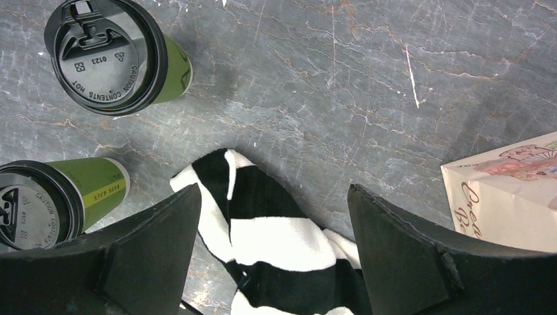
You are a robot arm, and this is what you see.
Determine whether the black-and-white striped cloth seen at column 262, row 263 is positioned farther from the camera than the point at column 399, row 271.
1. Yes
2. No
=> 1.
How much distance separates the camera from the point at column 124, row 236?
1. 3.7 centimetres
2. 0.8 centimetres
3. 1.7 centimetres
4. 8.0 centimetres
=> 4.
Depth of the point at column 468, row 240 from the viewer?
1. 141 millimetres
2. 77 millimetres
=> 2.
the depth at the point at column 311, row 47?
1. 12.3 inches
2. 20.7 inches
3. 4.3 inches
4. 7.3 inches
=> 1.
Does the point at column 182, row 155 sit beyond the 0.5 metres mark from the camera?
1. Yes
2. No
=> 2.
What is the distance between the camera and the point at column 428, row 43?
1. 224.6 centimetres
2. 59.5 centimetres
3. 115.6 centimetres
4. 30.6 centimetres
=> 4.
